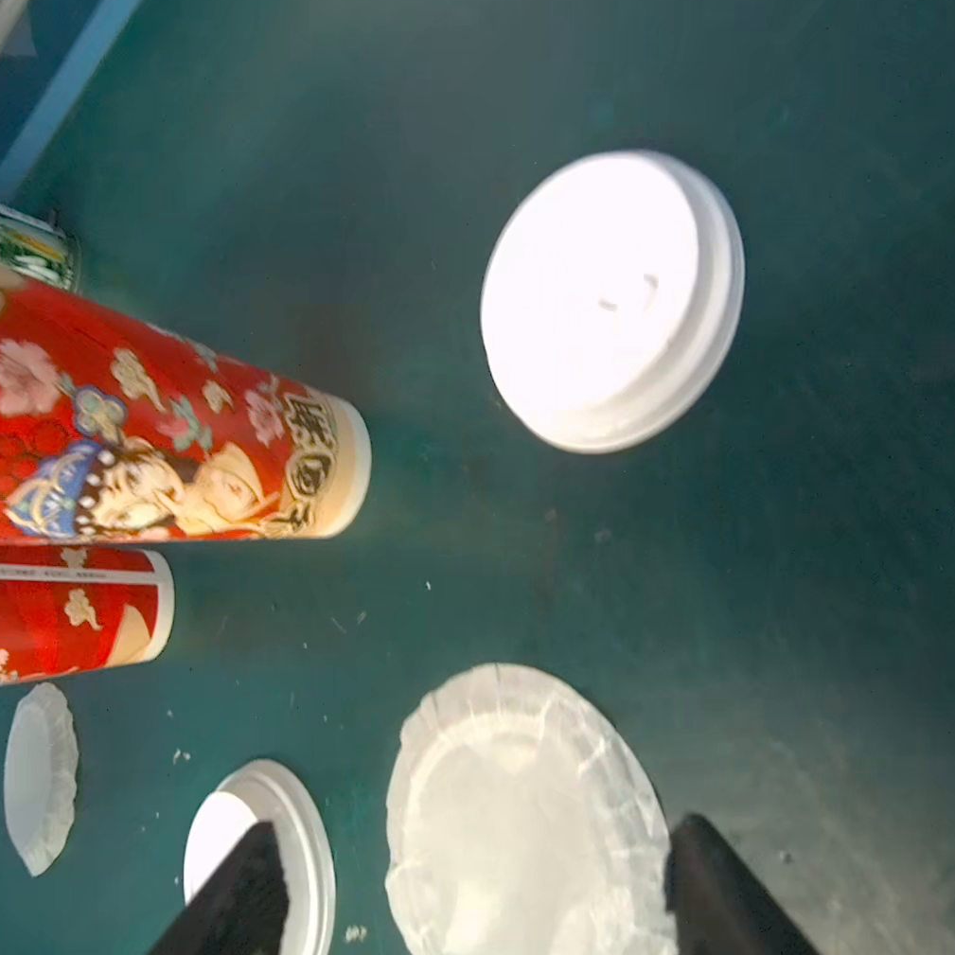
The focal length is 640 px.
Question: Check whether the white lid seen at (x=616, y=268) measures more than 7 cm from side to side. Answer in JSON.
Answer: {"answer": true}

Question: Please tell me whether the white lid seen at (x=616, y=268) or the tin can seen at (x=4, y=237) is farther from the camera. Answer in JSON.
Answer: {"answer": "tin can"}

